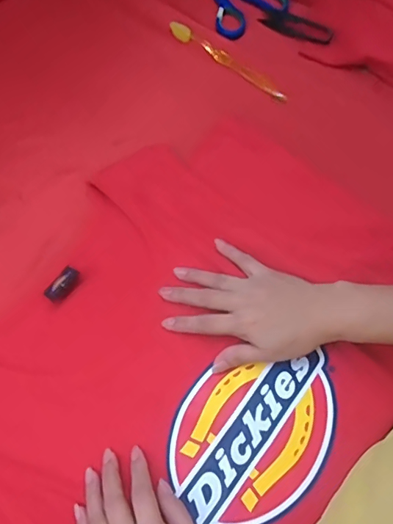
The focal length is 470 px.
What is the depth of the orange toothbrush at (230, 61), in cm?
58.1
